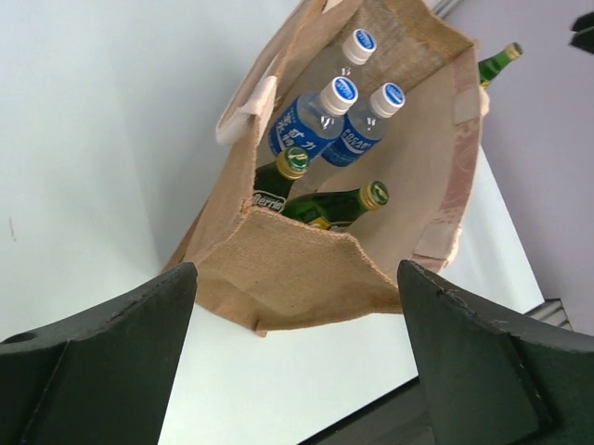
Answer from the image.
[request] Where along the depth axis is the spot at column 367, row 302, counting from the camera?
a: 27.2 centimeters
b: 13.7 centimeters
[reply] a
[request] Would you say the spot at column 239, row 268 sits under 64 centimeters away from the camera?
a: No
b: Yes
[reply] b
[request] Which is farther away in this picture, the spot at column 436, row 18 or the spot at column 551, row 222?
a: the spot at column 551, row 222
b: the spot at column 436, row 18
[reply] a
[request] Which has the larger depth value, the spot at column 111, row 49 or the spot at column 570, row 324?
a: the spot at column 111, row 49
b: the spot at column 570, row 324
[reply] b
[request] How far is it from the spot at column 367, row 302 over to the spot at column 570, row 324?
a: 34.8 centimeters
b: 74.1 centimeters
c: 157.7 centimeters
d: 16.4 centimeters
[reply] b
[request] Find the distance between the spot at column 503, row 140 and the camera.
a: 166.9 centimeters
b: 41.0 centimeters
c: 20.3 centimeters
d: 82.8 centimeters
[reply] d
